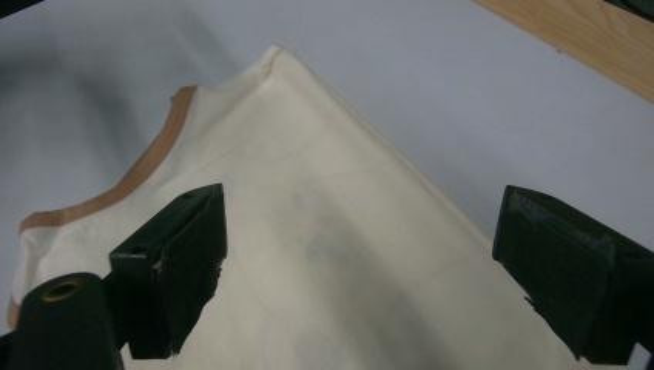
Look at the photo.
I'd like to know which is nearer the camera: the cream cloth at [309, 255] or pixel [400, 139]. the cream cloth at [309, 255]
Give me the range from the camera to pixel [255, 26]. 29.5 centimetres
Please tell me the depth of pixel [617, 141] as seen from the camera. 19.4 centimetres
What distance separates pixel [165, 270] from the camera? 6.6 centimetres
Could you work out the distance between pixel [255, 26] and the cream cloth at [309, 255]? 21.6 centimetres
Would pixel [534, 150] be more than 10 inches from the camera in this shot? no
